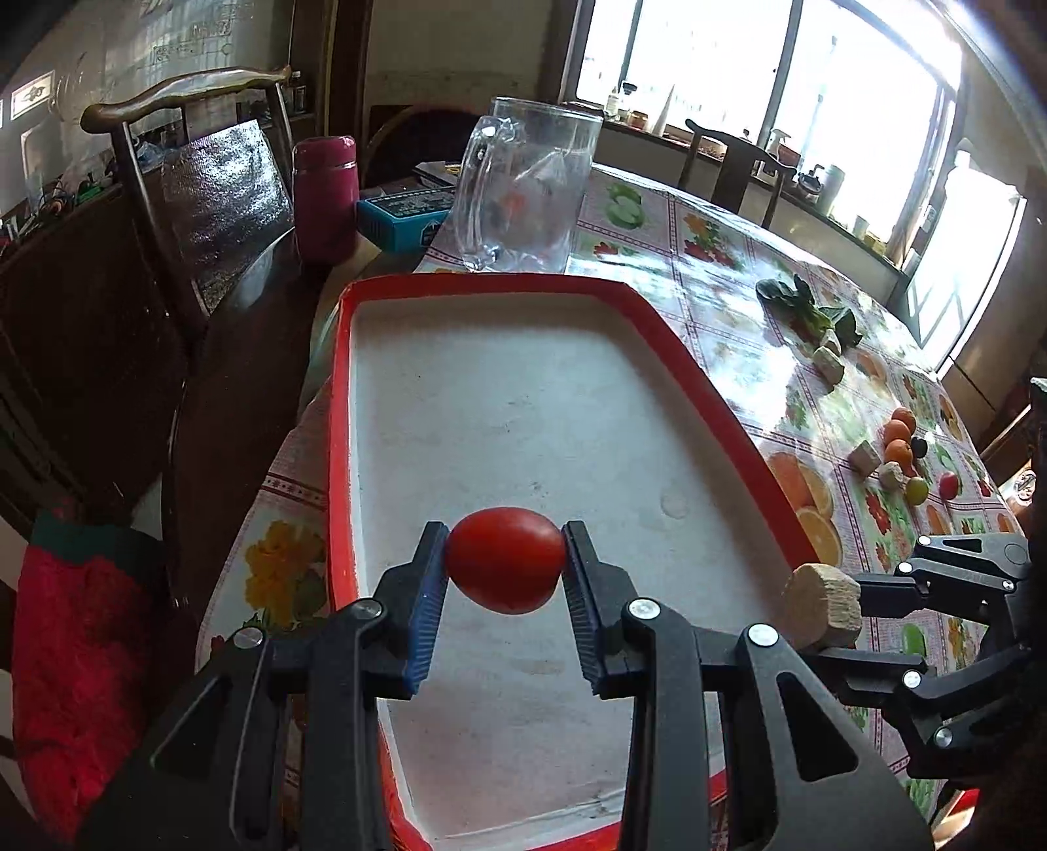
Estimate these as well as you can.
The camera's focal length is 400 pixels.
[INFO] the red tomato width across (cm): 3.3
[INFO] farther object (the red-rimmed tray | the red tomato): red-rimmed tray
